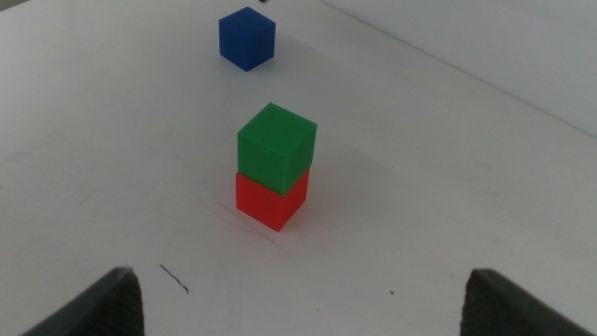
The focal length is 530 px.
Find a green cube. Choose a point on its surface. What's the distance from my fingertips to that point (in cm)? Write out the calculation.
Where the fingertips would meet: pixel (306, 302), depth ≈ 11.9 cm
Green cube: pixel (278, 134), depth ≈ 45.2 cm
Ahead = object depth - fingertip depth = 45.2 - 11.9 = 33.3 cm
Right of the fingertips ≈ -0.5 cm
Down from the fingertips ≈ -5.4 cm
Total distance = √(ahead² + right² + down²) = √(33.3² + (-0.5)² + (-5.4)²) = 33.7 cm
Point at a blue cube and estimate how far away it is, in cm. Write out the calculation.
Position in the image: (246, 27)
Edge pixels: (247, 7), (247, 71)
Size in pixels = 71 - 7 = 64 px
Real size ≈ 8.4 cm
Depth = focal length · real size / size in pixels = 530 · 8.4 / 64 = 69.6 cm
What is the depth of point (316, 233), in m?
0.523
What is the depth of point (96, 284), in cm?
10.0
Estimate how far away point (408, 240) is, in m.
0.526
